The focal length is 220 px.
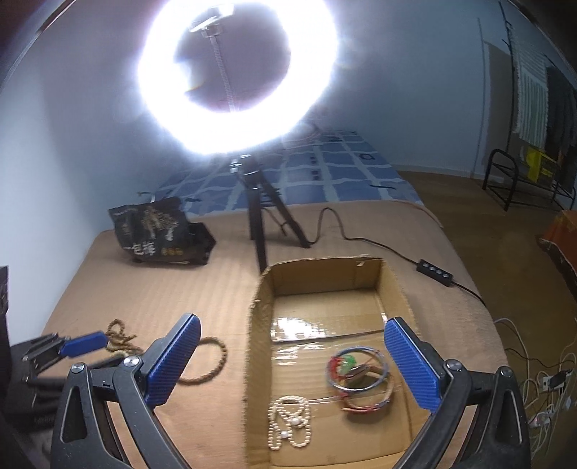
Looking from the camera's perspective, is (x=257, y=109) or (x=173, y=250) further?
(x=173, y=250)

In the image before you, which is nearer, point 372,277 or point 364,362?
point 364,362

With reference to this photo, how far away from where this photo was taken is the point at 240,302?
1.095 ft

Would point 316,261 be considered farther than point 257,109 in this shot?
Yes

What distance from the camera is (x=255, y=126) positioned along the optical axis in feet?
0.794

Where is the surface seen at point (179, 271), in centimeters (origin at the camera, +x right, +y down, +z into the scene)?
(-21.9, 4.2, 40.0)

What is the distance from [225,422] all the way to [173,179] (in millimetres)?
1025

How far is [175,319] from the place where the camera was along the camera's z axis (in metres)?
0.314

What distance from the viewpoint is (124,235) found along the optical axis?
1.298ft

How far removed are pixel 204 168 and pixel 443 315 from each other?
1.044 m

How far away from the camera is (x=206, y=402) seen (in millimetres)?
212

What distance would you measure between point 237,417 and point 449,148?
2019 mm

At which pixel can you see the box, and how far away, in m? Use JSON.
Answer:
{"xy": [258, 361], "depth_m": 0.218}

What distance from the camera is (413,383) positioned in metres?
0.071

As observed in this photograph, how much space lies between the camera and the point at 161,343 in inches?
3.13

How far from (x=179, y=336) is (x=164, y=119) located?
11.97 inches

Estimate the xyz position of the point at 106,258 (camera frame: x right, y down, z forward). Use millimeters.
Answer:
(-514, 21, 462)

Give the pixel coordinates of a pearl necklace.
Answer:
[289,422]

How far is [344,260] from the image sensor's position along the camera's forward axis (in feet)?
0.962
